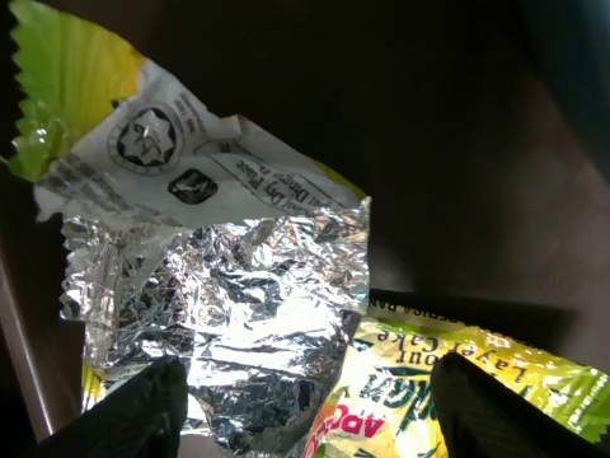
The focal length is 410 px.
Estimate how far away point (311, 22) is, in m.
0.087
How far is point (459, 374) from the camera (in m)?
0.083
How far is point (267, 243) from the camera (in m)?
0.088
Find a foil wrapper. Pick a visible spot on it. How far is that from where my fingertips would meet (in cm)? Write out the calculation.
Where the fingertips would meet: at (302, 376), depth: about 9.5 cm
Foil wrapper: at (237, 297), depth: about 9.5 cm
Ahead = object depth - fingertip depth = 9.5 - 9.5 = 0.0 cm
Right of the fingertips: about -1.5 cm
Down from the fingertips: about -1.8 cm
Straight-line distance = sqrt(ahead^2 + right^2 + down^2) = sqrt(0.0^2 + (-1.5)^2 + (-1.8)^2) = 2.3 cm
